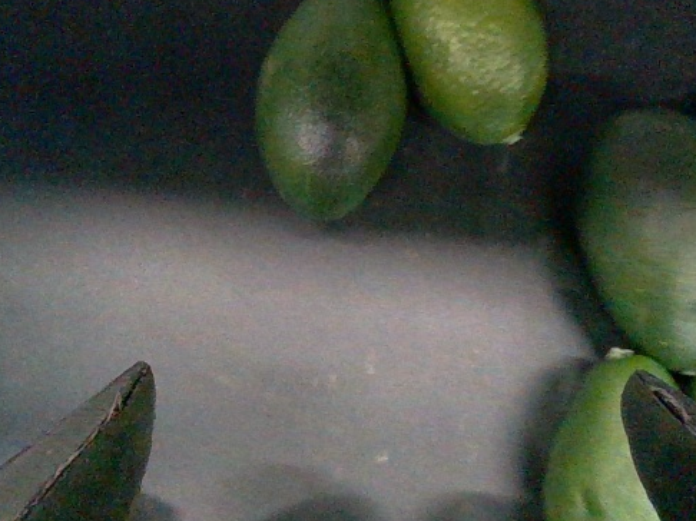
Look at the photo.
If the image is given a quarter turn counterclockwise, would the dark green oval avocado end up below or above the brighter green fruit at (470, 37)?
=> Below
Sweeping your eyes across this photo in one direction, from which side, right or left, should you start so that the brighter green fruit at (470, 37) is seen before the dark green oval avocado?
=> Right
